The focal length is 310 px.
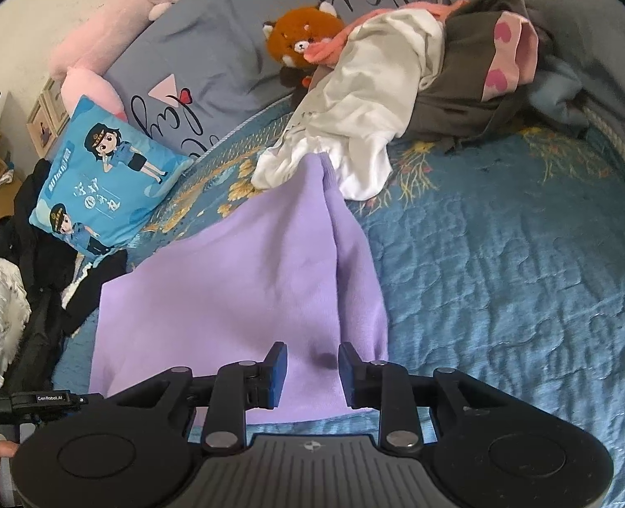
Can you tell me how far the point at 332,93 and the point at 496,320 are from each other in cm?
35.0

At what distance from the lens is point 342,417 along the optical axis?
0.177m

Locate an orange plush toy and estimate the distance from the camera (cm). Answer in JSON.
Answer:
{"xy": [300, 36], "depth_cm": 45.5}

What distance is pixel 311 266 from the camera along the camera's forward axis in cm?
22.6

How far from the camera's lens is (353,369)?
9.8cm

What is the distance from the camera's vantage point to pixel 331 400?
0.168 meters

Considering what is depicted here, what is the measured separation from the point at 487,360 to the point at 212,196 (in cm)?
50.4

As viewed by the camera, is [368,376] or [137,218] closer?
[368,376]

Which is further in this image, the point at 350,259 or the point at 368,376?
the point at 350,259

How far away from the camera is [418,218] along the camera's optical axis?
10.02 inches

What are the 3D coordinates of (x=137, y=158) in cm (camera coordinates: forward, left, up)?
(70.2, 46.9, 26.6)

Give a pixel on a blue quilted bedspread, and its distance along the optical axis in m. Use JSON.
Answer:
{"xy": [511, 255], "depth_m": 0.187}

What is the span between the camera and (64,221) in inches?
25.93

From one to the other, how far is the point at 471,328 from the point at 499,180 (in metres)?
0.145

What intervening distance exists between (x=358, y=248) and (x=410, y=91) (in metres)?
0.203

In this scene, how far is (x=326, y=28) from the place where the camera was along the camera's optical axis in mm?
446

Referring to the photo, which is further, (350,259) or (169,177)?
(169,177)

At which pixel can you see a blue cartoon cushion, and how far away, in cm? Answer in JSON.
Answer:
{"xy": [106, 177], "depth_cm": 67.0}

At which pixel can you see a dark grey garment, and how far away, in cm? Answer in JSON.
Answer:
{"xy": [469, 98], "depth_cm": 24.4}

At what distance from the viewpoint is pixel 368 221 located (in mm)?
280

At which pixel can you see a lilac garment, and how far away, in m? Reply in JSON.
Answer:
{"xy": [238, 288], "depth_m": 0.260}

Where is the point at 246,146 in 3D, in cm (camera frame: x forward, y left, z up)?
(63.5, 14.5, 23.8)

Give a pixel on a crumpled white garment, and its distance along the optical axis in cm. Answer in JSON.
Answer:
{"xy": [366, 115], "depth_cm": 32.4}
